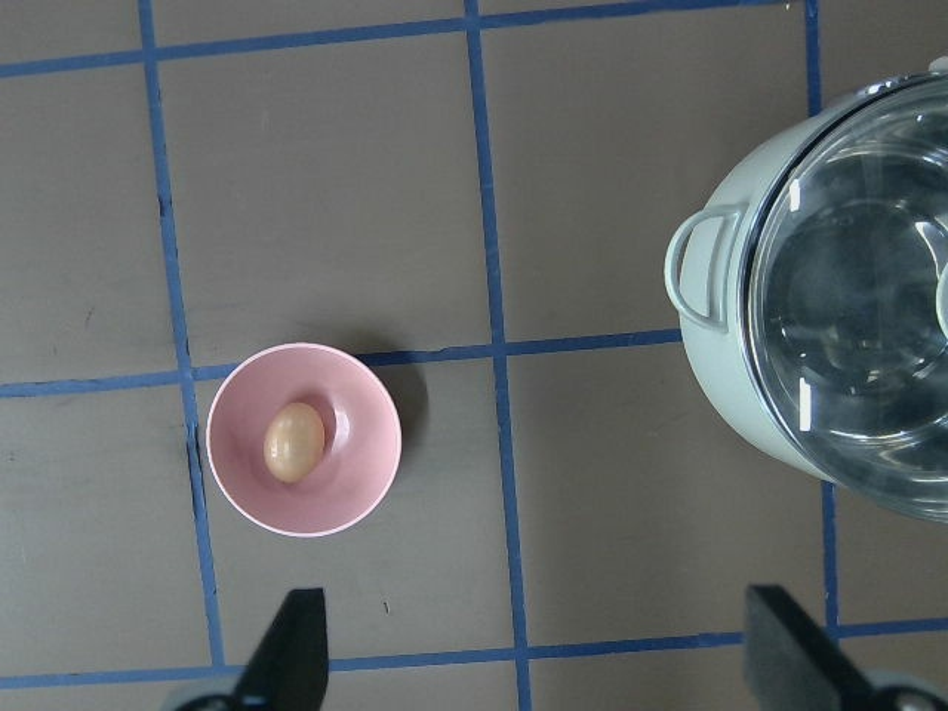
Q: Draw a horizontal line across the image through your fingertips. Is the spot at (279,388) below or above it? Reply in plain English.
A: The spot at (279,388) appears above the fingertips in the image.
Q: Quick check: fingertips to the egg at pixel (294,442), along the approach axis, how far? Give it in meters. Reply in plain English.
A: The fingertips would draw even with the egg at pixel (294,442) after a forward move of 0.327 meters.
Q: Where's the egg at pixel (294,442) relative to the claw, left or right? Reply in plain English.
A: Relative to the gripper, the egg at pixel (294,442) is on the left.
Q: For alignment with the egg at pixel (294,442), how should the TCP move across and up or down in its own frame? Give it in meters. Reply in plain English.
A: Aligning the claw with the egg at pixel (294,442) in the gripper frame takes 0.144 meters left and 0.037 meters down.
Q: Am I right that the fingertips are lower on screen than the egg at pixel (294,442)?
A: Yes.
